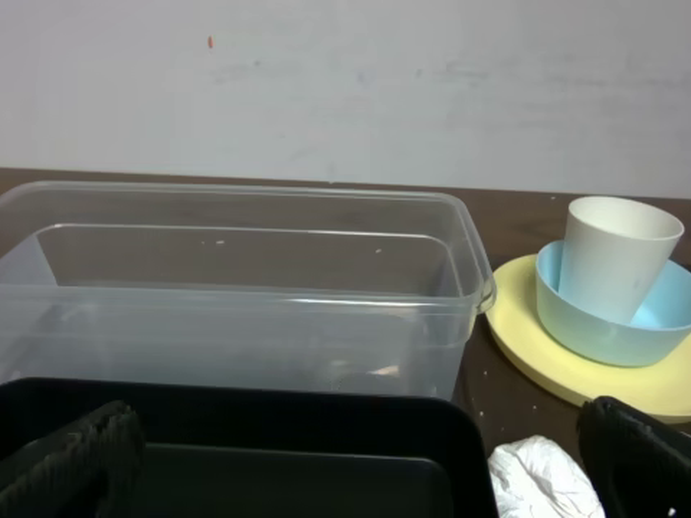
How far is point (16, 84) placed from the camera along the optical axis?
59.0 cm

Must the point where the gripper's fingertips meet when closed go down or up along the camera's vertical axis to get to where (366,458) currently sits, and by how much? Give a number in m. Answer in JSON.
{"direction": "down", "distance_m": 0.082}

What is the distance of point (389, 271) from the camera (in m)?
0.373

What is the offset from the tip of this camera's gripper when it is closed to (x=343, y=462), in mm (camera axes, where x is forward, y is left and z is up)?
(173, 3, -83)

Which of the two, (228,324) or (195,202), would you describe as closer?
(228,324)

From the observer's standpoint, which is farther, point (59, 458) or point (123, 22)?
point (123, 22)

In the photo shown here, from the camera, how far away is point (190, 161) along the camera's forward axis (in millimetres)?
625

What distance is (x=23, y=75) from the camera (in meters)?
0.583

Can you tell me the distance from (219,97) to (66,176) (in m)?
0.240

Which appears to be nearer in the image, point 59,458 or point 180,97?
point 59,458

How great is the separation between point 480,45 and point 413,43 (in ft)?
0.245

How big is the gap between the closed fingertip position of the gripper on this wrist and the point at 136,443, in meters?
0.045

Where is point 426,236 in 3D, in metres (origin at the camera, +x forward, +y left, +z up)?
(0.350, -0.061, 0.017)

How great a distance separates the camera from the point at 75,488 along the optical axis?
0.250 ft

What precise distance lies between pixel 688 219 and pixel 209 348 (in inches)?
22.53

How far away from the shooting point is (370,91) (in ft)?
1.834

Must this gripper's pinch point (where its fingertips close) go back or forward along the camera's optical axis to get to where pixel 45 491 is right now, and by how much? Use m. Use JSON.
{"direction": "back", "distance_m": 0.026}

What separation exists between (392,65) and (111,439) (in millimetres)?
533

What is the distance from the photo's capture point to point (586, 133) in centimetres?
56.3

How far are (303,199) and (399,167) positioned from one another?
0.291 m

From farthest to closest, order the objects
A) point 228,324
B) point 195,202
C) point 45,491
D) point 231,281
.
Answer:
point 231,281, point 195,202, point 228,324, point 45,491

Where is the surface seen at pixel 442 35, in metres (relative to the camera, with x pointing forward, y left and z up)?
(0.521, -0.109, 0.251)

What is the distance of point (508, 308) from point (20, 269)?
37.2 centimetres

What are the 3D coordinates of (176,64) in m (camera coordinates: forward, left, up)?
(0.562, 0.202, 0.233)

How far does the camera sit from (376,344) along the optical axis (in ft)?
0.828

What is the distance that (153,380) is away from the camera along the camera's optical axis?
0.279 meters

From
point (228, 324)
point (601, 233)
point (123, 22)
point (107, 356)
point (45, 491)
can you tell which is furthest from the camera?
point (123, 22)
